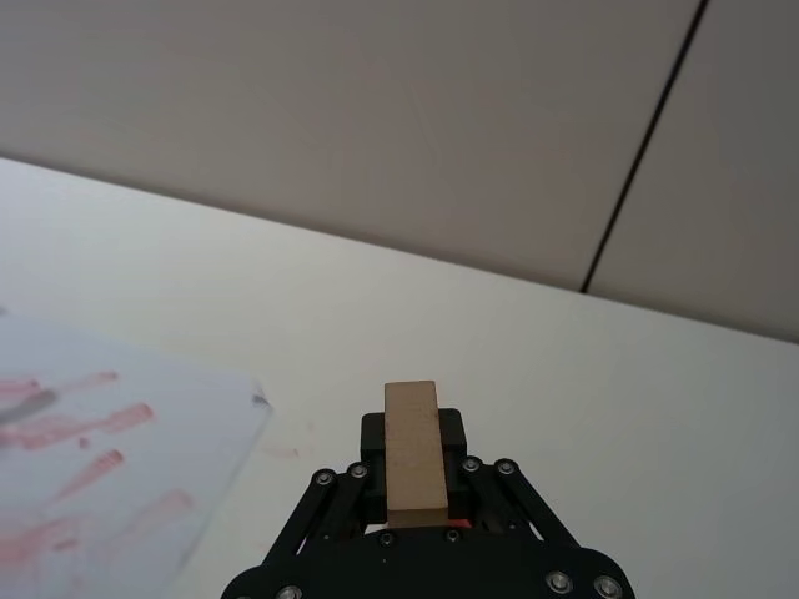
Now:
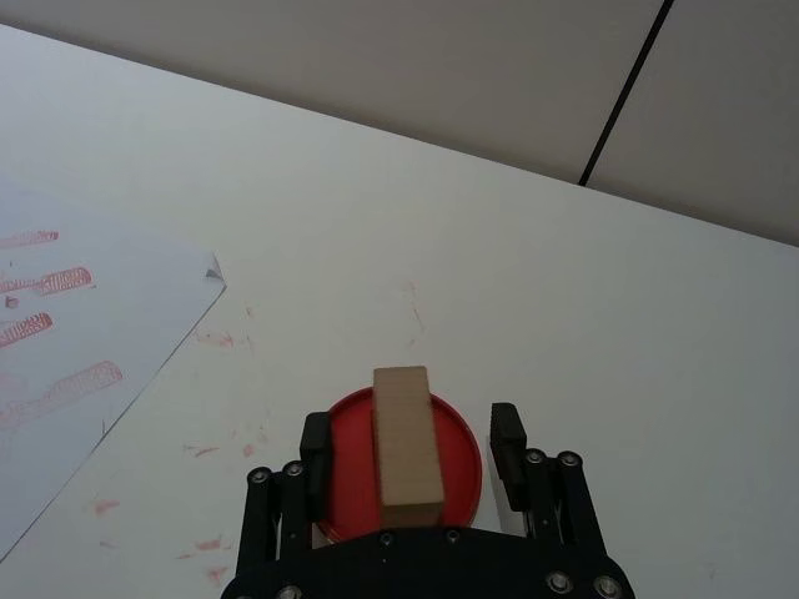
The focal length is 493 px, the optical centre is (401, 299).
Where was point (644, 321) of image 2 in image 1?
[648, 415]
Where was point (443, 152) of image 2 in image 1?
[456, 269]
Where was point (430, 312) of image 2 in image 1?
hidden
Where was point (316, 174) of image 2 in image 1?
[349, 295]
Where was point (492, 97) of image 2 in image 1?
[496, 222]
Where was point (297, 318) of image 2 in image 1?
[343, 428]
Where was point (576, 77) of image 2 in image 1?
[566, 206]
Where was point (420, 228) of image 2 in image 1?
[443, 340]
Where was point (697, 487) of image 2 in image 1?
[716, 572]
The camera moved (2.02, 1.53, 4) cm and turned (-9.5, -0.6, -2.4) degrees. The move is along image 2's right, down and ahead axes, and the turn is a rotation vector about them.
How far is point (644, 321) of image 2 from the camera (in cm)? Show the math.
Same point in image 1: (648, 415)
Lens distortion: small
Corrected for the turn = (648, 415) rotated by (9.5, 0.6, 2.4) degrees = (645, 342)
Disparity in y = 342 - 321 = 21 px
Pixels from centre = 342 - 299 = 43 px
Depth = (focal length × move down - pixels from centre × move ahead) / disparity = (493 × 1.53 - 43 × 4) / 21 = (754.29 - 172) / 21 = 582.29 / 21 = 27.7 cm
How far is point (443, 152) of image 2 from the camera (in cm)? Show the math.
Same point in image 1: (456, 269)
Lens distortion: small
Corrected for the turn = (456, 269) rotated by (9.5, 0.6, 2.4) degrees = (466, 188)
Disparity in y = 188 - 152 = 36 px
Pixels from centre = 188 - 299 = -111 px
Depth = (focal length × move down - pixels from centre × move ahead) / disparity = (493 × 1.53 - (-111) × 4) / 36 = (754.29 - (-444)) / 36 = 1198.29 / 36 = 33.3 cm
